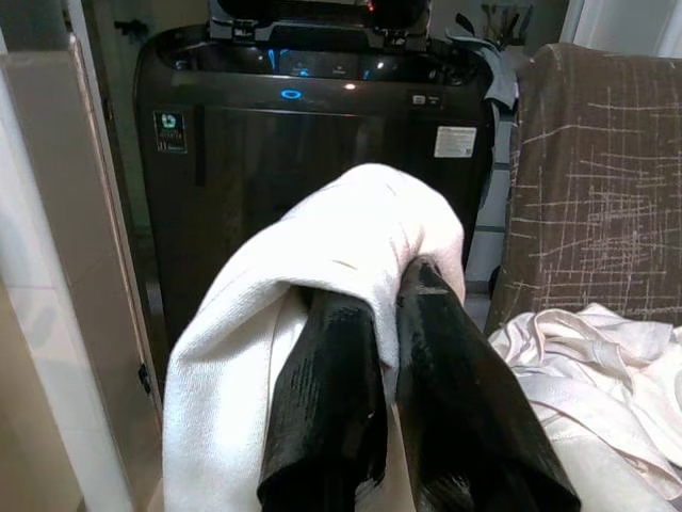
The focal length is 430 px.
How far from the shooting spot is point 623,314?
1.408 feet

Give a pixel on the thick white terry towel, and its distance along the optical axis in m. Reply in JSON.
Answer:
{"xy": [319, 267], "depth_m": 0.074}

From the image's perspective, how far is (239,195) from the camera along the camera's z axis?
0.679 metres

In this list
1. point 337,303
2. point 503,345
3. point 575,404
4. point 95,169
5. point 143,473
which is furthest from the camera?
point 143,473

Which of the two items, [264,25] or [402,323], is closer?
[402,323]

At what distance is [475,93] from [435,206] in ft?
2.055

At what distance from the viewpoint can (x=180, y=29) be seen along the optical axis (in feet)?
2.591

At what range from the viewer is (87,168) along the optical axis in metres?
0.599

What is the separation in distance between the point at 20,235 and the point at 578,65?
64.1 cm

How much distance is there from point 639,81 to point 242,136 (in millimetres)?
489

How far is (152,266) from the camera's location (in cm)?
76.3

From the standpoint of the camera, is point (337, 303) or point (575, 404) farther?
point (575, 404)

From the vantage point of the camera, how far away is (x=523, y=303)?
0.415 m

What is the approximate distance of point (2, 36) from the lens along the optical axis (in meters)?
0.450

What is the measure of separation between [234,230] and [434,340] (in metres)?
0.670

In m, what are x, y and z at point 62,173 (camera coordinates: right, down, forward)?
(-0.360, -0.099, 0.549)

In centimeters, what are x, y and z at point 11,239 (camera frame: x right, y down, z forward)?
(-40.4, -1.3, 52.1)

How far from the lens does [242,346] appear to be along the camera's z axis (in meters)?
0.083
